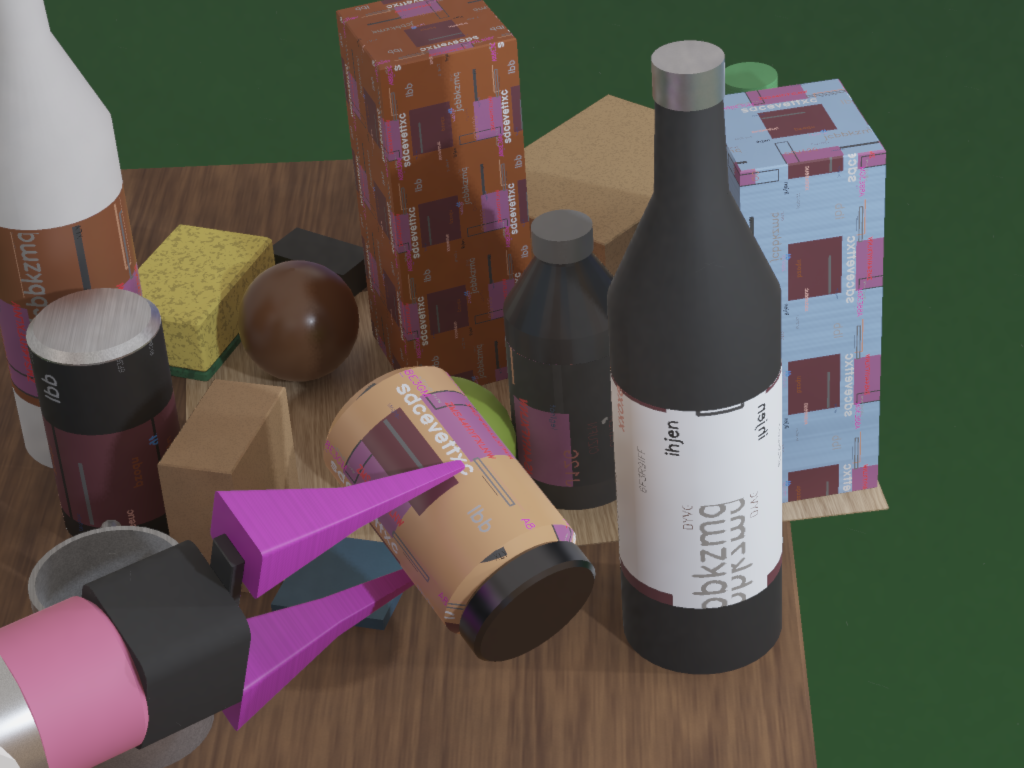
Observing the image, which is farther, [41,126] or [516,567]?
[41,126]

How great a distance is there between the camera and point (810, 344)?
1.202 metres

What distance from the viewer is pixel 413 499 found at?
3.386 ft

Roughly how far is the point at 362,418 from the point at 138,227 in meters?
0.515

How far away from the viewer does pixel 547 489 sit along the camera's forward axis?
49.53 inches

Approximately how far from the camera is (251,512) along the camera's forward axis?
0.965 m

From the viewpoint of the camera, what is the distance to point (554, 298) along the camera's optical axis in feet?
3.943

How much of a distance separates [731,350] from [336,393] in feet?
1.191

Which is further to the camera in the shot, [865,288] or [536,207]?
[536,207]

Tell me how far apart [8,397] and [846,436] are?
0.471m

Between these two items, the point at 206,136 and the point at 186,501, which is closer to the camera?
the point at 186,501

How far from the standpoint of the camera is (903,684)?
2.504 meters

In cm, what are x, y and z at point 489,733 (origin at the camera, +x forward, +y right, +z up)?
(112.8, -1.0, -15.9)

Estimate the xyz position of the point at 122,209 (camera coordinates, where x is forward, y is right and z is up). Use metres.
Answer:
(1.263, -0.199, 0.089)

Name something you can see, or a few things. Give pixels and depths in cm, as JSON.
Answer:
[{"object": "sponge", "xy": [202, 293], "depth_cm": 138.1}, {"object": "jar", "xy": [466, 520], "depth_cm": 102.0}]

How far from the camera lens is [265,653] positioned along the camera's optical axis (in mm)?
1038

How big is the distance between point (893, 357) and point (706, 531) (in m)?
1.921

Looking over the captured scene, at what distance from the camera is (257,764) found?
1.121m
